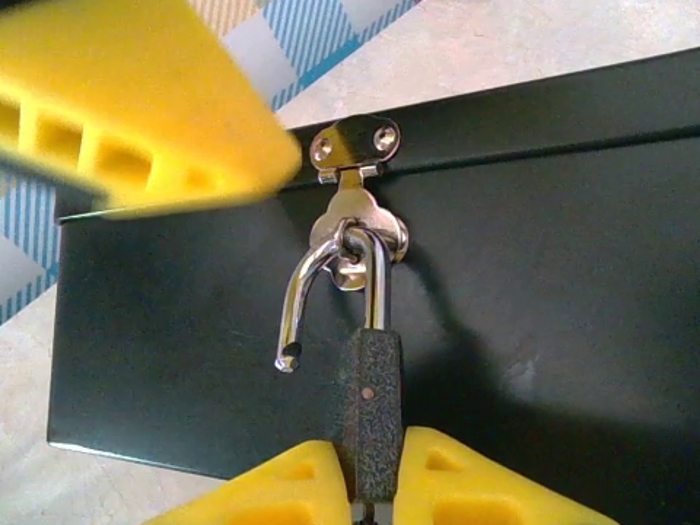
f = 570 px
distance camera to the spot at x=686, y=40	39 cm.
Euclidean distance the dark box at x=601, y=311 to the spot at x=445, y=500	5 cm.
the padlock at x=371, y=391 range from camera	9 cm.
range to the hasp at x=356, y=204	12 cm.
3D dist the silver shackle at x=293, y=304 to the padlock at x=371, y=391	3 cm.
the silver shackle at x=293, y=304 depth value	12 cm.
